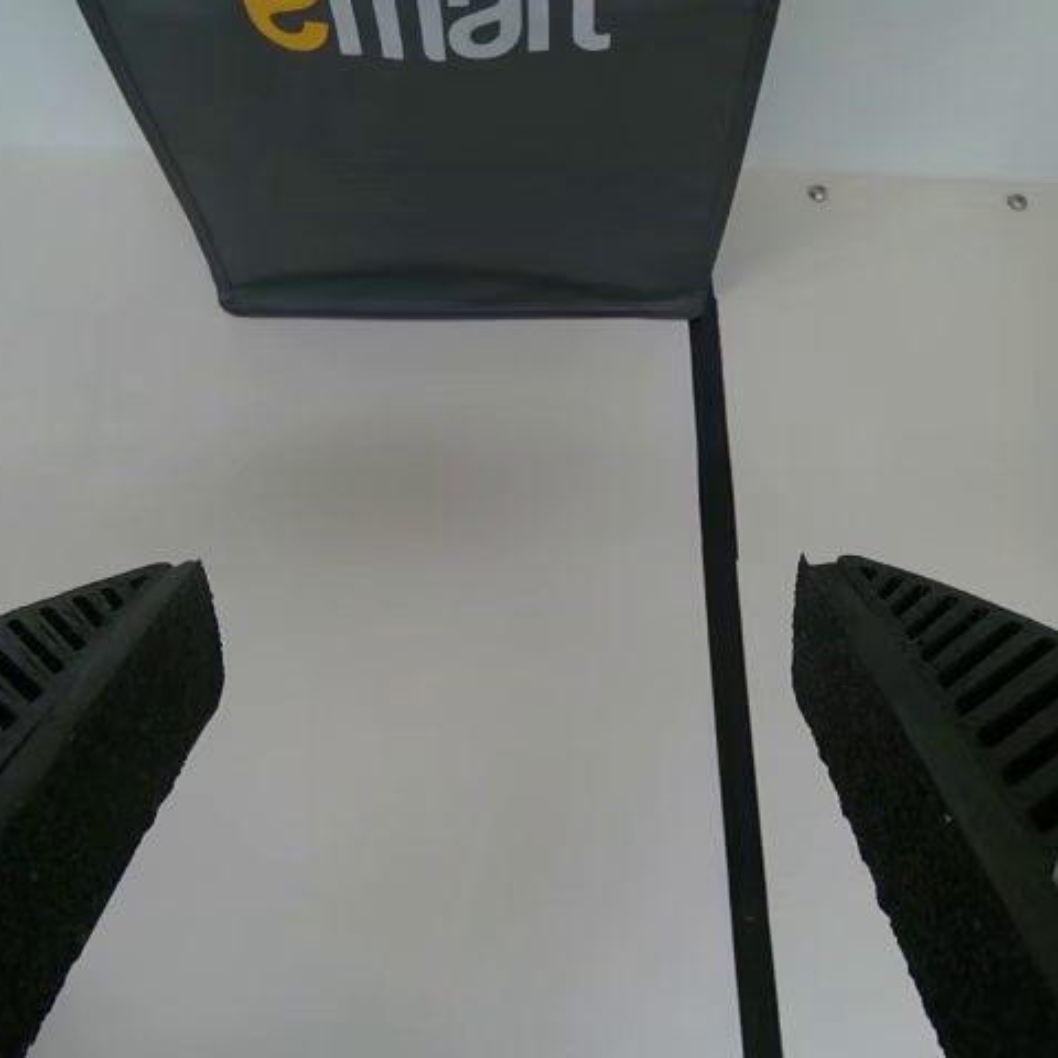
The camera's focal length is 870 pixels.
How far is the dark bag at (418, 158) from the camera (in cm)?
43.4
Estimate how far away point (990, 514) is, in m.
0.491
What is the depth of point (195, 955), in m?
0.378
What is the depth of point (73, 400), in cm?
49.5
